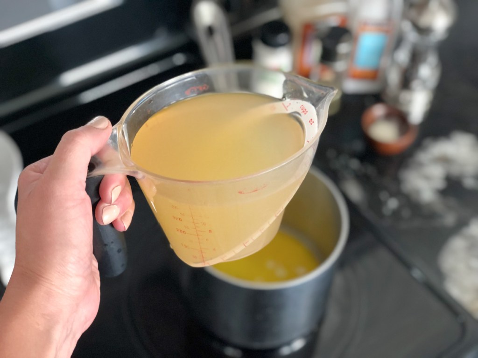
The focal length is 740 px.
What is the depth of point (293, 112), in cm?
59.3
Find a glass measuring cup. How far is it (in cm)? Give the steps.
Position in the image: (226, 200)
Endpoints: (161, 223), (310, 82)
Apparent span = √((310 - 161)² + (223 - 82)²) = 205 px
Actual span ≈ 16.0 cm
Distance = focal length × actual span / apparent span = 740 × 16.0 / 205 = 57.8 cm
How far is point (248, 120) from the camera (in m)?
0.586
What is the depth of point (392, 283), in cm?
79.5
